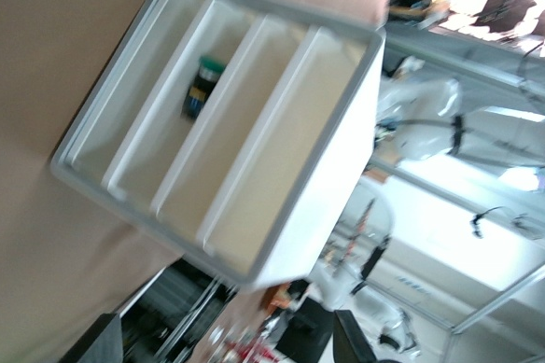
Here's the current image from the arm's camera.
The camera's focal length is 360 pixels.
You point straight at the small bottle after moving 52 millimeters left and 157 millimeters up.
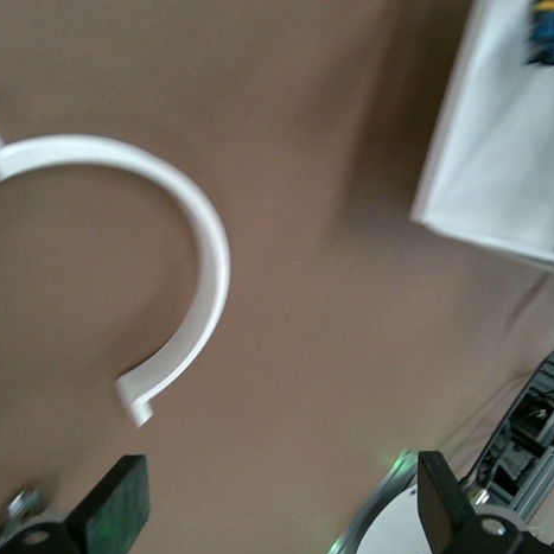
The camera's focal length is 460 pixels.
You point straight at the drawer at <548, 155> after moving 204 millimeters right and 154 millimeters up.
